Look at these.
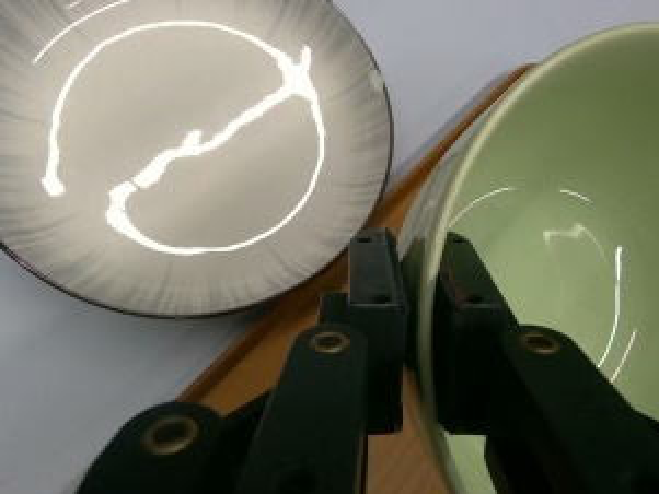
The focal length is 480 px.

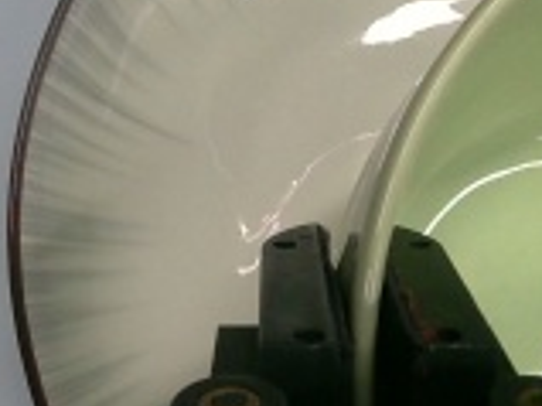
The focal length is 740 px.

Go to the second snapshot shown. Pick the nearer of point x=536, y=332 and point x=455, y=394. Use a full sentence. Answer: Between point x=536, y=332 and point x=455, y=394, the one closer to the camera is point x=455, y=394.
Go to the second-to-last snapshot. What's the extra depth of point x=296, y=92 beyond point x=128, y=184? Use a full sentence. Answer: Behind point x=128, y=184, at a greater camera distance, sits point x=296, y=92, by 43 mm.
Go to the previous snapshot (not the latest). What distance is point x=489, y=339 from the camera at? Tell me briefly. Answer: The depth of point x=489, y=339 is 77 mm.
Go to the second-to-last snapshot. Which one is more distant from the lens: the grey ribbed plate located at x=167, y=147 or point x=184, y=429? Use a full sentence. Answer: Between the grey ribbed plate located at x=167, y=147 and point x=184, y=429, the more distant from the lens is the grey ribbed plate located at x=167, y=147.
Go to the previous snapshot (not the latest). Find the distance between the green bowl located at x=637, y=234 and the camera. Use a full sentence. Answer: By my estimate, the green bowl located at x=637, y=234 is 179 mm from the camera.
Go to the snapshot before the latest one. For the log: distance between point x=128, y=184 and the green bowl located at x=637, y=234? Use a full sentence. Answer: distance from point x=128, y=184 to the green bowl located at x=637, y=234 is roughly 252 mm
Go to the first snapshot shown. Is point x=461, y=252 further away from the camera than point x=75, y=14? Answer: No.
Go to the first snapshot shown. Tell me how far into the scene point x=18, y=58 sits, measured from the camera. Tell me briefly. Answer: Point x=18, y=58 has a depth from the camera of 258 mm.
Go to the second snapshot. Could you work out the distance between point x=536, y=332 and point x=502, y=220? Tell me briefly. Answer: Between point x=536, y=332 and point x=502, y=220, the distance is 29 mm.
